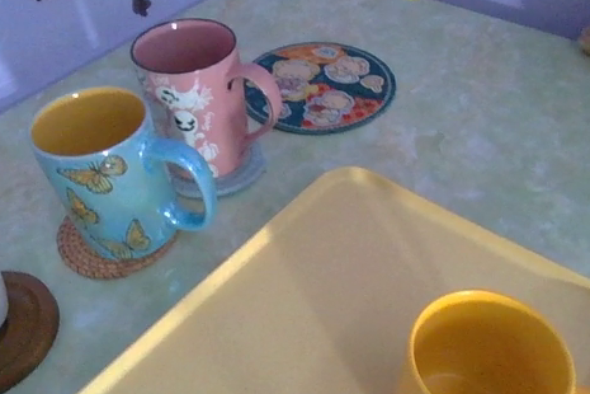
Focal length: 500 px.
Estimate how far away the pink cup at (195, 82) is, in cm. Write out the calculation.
Actual span ~ 12.6 cm
Edges: (148, 30), (250, 142)
Span in pixels = sqrt((250 - 148)**2 + (142 - 30)**2) = 151 px
Distance from the camera = focal length * actual span / span in pixels = 500 * 12.6 / 151 = 41.7 cm
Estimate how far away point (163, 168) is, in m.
0.374
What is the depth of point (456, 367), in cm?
33.0
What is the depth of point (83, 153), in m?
0.394
